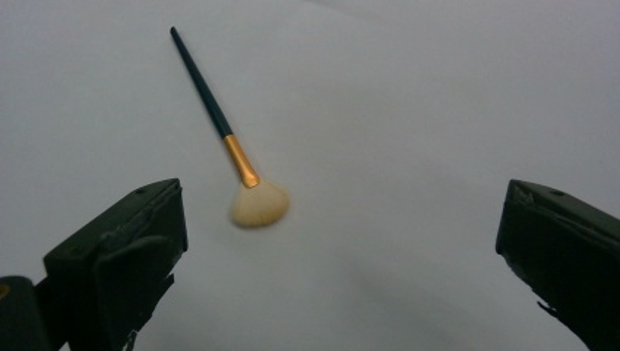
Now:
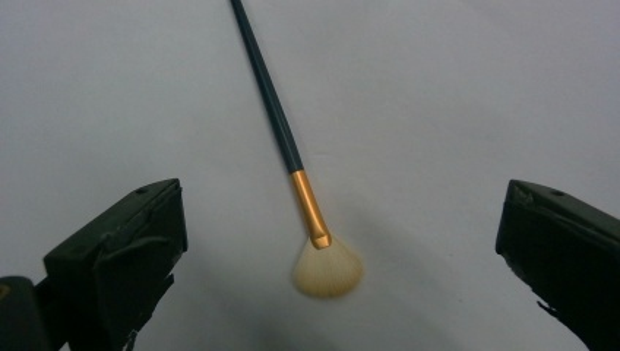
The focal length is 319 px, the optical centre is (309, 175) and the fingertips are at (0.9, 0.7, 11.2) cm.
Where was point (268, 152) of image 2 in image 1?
[205, 129]
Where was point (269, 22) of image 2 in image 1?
[203, 48]
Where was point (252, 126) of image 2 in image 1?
[192, 114]
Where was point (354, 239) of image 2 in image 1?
[283, 181]
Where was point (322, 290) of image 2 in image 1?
[254, 219]
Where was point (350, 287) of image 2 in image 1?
[279, 215]
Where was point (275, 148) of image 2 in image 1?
[211, 125]
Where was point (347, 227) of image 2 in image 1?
[275, 173]
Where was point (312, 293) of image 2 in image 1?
[246, 224]
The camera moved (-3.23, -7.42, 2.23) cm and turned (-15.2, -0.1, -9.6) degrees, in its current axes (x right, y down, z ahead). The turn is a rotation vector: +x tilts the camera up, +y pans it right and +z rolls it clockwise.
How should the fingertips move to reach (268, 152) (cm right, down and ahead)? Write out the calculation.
Match in image 1: (205, 129)
Lens distortion: small
With the camera's turn undone = (205, 129) rotated by (15.2, 0.1, 9.6) degrees = (214, 18)
Disparity in y = 18 − 152 = -134 px
Pixels from centre = 18 − 175 = -157 px
Depth = (focal length × move down − pixels from centre × move ahead) / disparity = (319 × (-7.42) − (-157) × 2.23) / (-134) = (-2366.98 − (-350.11)) / (-134) = -2016.87 / (-134) = 15.1 cm
Right of the camera = (x − centre x) × depth / focal length = (268 − 309) × 15.1 / 319 = -1.9 cm
Down from the camera = (y − centre y) × depth / focal length = (152 − 175) × 15.1 / 319 = -1.1 cm
From the fingertips = (right, down, depth) − fingertips = (-1.9, -1.1, 15.1) − (0.9, 0.7, 11.2) = (-2.8, -1.8, 3.9) cm
Between the fingers? no
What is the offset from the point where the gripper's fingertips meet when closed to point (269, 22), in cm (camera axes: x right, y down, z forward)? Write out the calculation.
Match in image 1: (203, 48)
Lens distortion: small
With the camera's turn undone = (203, 48) rotated by (15.2, 0.1, 9.6) degrees = (220, -84)
Disparity in y = -84 − 22 = -106 px
Pixels from centre = -84 − 175 = -259 px
Depth = (focal length × move down − pixels from centre × move ahead) / disparity = (319 × (-7.42) − (-259) × 2.23) / (-106) = (-2366.98 − (-577.57)) / (-106) = -1789.41 / (-106) = 16.9 cm
Right of the camera = (x − centre x) × depth / focal length = (269 − 309) × 16.9 / 319 = -2.1 cm
Down from the camera = (y − centre y) × depth / focal length = (22 − 175) × 16.9 / 319 = -8.1 cm
From the fingertips = (right, down, depth) − fingertips = (-2.1, -8.1, 16.9) − (0.9, 0.7, 11.2) = (-3.0, -8.8, 5.7) cm
Between the fingers? no
